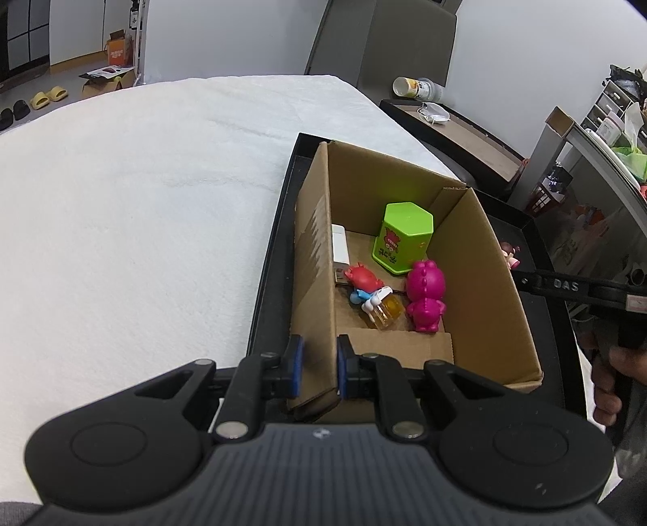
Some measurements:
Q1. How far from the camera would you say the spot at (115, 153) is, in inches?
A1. 12.4

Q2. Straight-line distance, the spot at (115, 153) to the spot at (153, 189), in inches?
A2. 4.4

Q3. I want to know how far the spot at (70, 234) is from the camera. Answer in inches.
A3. 9.1

